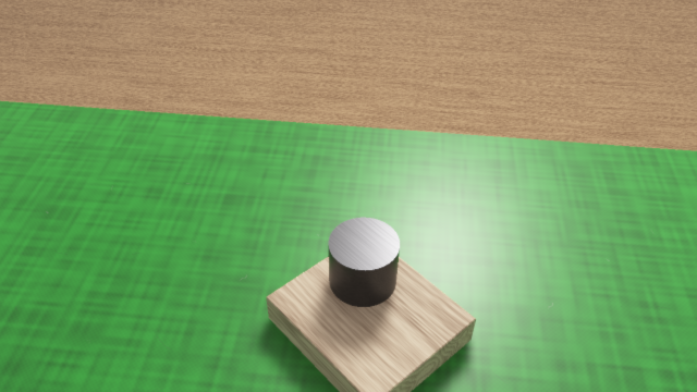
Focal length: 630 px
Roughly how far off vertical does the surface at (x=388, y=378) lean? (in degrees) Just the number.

90

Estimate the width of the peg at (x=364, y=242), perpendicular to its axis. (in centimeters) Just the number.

4

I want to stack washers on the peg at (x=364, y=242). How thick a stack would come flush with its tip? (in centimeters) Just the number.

3

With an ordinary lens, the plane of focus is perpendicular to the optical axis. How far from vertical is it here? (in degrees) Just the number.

43

